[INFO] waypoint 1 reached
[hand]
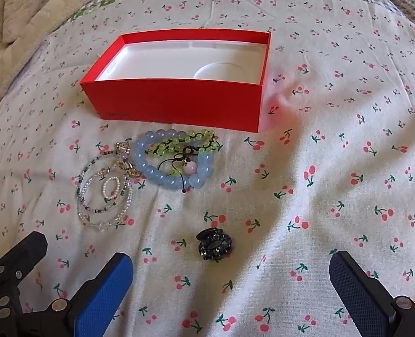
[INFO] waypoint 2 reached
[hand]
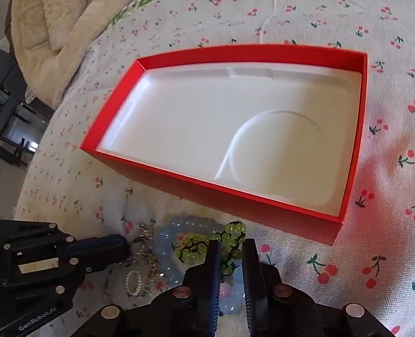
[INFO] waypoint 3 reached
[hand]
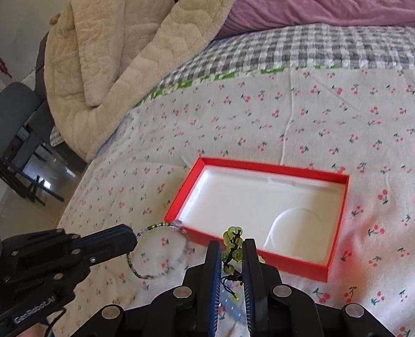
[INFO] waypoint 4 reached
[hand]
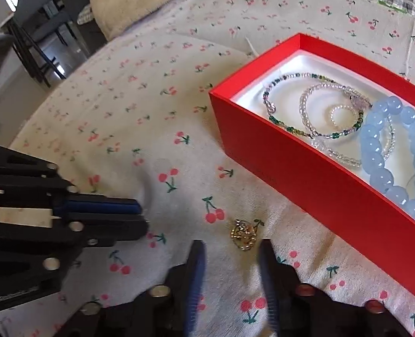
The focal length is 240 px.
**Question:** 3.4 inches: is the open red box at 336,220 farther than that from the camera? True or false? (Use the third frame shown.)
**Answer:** true

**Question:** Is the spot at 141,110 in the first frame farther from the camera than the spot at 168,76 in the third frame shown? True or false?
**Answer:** false

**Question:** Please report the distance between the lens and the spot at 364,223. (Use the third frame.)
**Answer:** approximately 7.9 inches

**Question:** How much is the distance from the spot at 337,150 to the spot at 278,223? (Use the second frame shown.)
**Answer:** approximately 1.8 inches

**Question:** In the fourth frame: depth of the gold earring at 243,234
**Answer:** approximately 5.2 inches

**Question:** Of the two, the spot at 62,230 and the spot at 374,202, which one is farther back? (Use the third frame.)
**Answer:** the spot at 374,202

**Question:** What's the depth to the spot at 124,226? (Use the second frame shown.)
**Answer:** approximately 7.2 inches

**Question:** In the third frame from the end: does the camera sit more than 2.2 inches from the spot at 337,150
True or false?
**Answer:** true

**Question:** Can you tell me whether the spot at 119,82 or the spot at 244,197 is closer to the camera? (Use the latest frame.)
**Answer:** the spot at 244,197

